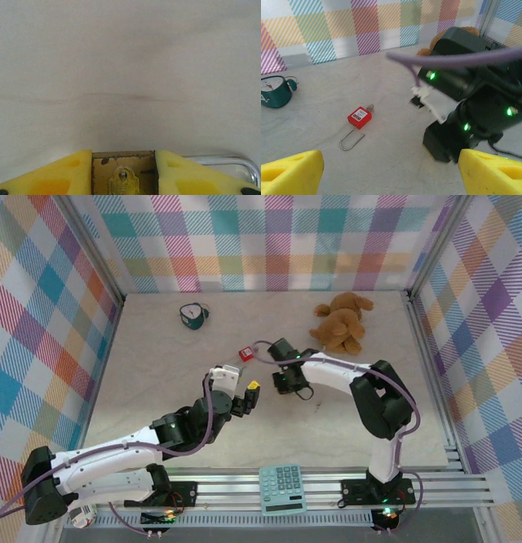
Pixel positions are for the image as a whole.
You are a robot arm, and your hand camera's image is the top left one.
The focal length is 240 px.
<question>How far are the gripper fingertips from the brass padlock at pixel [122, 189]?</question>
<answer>Close to 1.4cm.</answer>
